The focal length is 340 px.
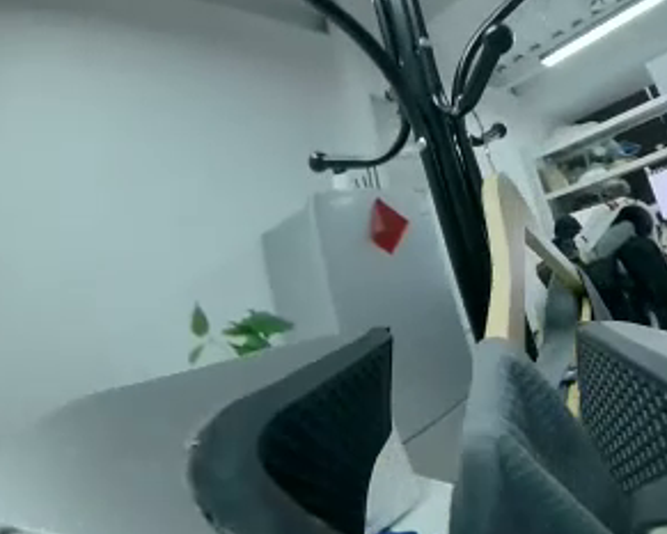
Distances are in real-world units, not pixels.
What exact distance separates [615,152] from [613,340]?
3.202 metres

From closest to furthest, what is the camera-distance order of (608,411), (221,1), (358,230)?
(608,411) → (358,230) → (221,1)

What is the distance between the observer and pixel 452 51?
2235 millimetres

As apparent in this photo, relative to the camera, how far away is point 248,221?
1.506 metres

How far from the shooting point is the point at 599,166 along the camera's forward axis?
2390 millimetres

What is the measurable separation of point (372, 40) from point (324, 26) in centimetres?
202.1

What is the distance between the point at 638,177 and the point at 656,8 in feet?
5.307

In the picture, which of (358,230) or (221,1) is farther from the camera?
(221,1)

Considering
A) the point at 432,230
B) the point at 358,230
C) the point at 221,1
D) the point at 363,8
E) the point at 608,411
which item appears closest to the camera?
the point at 608,411

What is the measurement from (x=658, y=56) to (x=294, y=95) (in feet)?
10.605

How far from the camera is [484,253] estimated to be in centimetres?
26.2

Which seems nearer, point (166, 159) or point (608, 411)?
point (608, 411)

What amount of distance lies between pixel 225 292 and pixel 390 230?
68.1 cm

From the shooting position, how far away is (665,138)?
1.889m

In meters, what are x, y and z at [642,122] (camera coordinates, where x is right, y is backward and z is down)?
(2.630, -2.001, -1.108)

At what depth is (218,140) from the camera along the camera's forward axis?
1.472 metres

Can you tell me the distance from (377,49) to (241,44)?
5.447 feet

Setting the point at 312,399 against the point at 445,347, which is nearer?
the point at 312,399

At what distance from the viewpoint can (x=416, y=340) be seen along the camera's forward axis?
1184 mm

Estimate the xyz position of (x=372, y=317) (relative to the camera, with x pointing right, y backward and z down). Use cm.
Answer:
(11.5, -112.2, 15.6)

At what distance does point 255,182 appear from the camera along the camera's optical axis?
153.8 centimetres

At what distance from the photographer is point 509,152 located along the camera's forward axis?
255.6 cm

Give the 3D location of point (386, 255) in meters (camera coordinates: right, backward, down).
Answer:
(0.171, -1.179, -0.035)
